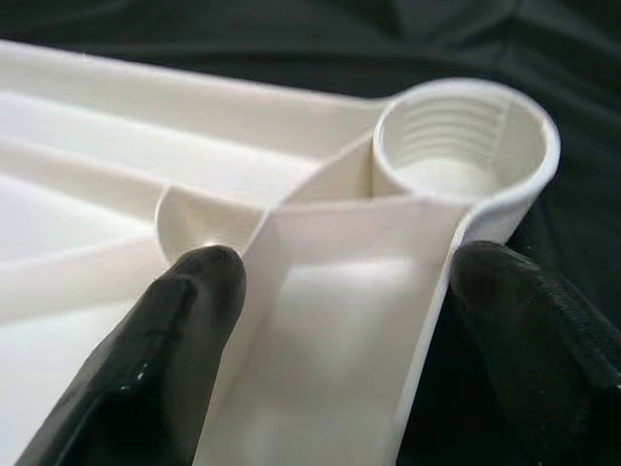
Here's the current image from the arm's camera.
**camera to the point at 564,303 distance pls
Give it in cm. Round it.**
7 cm.

**Checking: how far is the point at 522,436 from the point at 439,288 (cm)? Round it.**
4 cm.

**is the point at 522,436 more distant from the lens than the point at 331,311
(Y/N)**
N.

**what depth is the point at 439,288 at
Give it in cm. Round it.**
10 cm.

